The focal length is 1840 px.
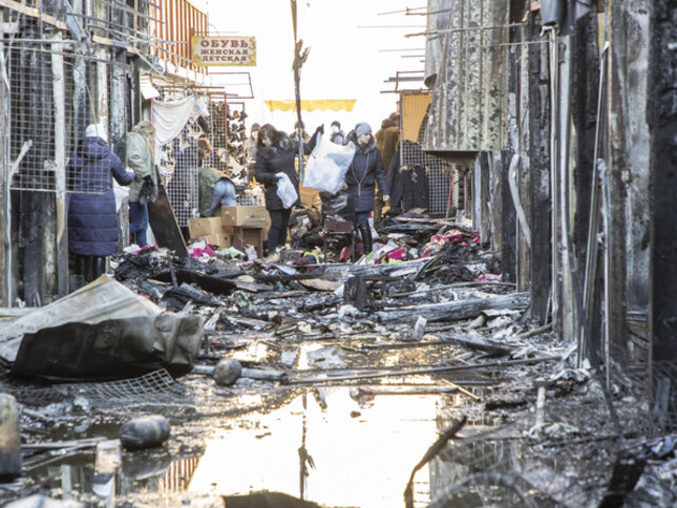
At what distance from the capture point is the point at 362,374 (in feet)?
42.1

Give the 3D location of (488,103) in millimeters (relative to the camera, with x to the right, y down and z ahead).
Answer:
(1539, -1544, 18886)

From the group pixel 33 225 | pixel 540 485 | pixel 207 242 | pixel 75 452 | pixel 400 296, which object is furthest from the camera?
pixel 207 242

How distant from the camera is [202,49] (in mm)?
51446

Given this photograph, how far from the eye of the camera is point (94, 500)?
7.21 metres

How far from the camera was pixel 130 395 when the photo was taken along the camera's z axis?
1140 centimetres

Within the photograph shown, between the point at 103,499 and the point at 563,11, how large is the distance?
5769mm

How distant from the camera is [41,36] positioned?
17583 millimetres

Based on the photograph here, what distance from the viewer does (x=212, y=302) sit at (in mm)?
21183

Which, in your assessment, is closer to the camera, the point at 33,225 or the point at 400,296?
the point at 33,225

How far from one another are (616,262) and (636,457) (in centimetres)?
295

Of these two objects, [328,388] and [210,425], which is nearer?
[210,425]

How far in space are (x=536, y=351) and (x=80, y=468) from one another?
6.09m

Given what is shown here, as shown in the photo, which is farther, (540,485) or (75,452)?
(75,452)

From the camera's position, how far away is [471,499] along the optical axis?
23.5ft

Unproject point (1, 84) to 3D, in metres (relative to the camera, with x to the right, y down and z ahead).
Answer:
(-2.86, -1.44, 15.59)

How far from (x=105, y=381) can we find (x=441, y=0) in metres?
18.3

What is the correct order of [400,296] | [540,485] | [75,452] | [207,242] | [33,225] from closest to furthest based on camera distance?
1. [540,485]
2. [75,452]
3. [33,225]
4. [400,296]
5. [207,242]

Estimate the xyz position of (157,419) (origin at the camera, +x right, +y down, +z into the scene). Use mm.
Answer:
(-902, 826, 9174)

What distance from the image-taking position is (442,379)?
12544 millimetres

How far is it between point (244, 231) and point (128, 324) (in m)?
21.8

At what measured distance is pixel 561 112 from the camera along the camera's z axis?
12.7 m

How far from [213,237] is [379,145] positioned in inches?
417
